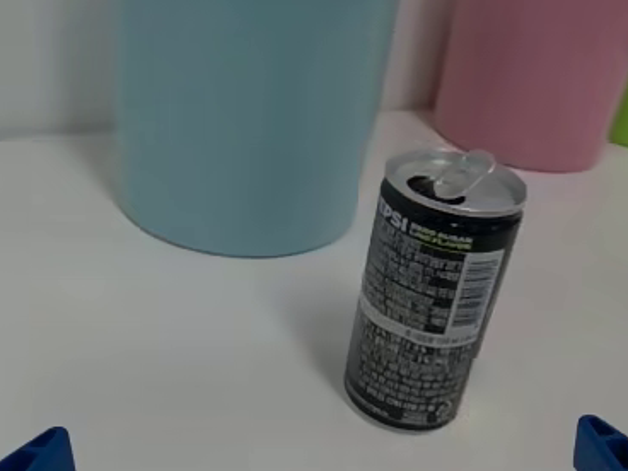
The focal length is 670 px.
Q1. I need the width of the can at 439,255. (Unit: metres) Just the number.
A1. 0.050

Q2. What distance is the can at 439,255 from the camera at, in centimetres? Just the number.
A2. 23.1

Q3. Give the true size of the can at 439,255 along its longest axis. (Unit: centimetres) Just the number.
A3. 11.1

